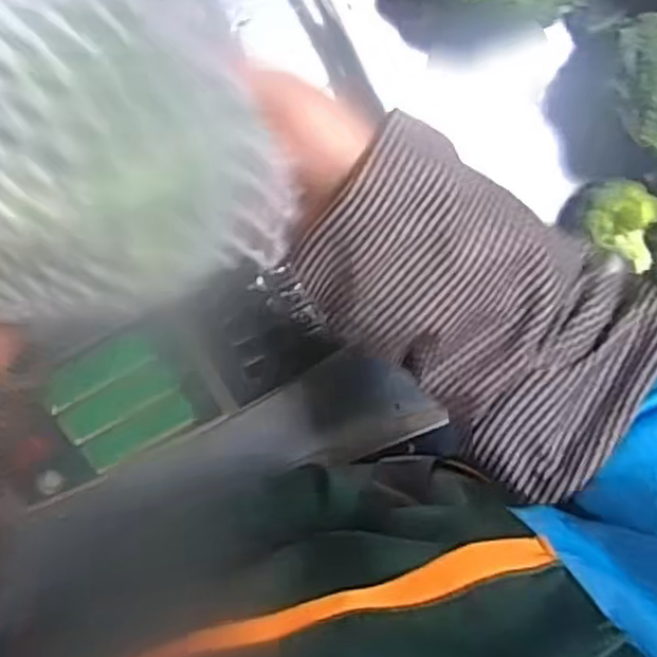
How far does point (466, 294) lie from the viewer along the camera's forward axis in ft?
1.190

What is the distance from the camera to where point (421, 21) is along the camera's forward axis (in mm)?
548

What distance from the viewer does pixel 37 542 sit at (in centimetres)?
50.2

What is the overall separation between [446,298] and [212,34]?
0.205 metres

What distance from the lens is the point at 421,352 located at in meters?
0.371

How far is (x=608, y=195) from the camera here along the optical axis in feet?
1.736

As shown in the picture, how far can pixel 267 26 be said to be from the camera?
0.414m

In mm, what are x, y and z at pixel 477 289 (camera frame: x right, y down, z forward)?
(70, -21, 360)

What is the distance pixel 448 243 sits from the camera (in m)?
0.364

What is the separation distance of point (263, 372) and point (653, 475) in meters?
0.247

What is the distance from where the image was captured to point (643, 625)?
9.84 inches

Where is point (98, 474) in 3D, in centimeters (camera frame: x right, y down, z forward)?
(-15.0, 9.0, 50.7)

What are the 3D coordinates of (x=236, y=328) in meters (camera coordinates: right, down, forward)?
(-0.060, -0.003, 0.485)

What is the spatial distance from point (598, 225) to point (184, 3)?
322mm

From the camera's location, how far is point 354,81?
1.383 ft
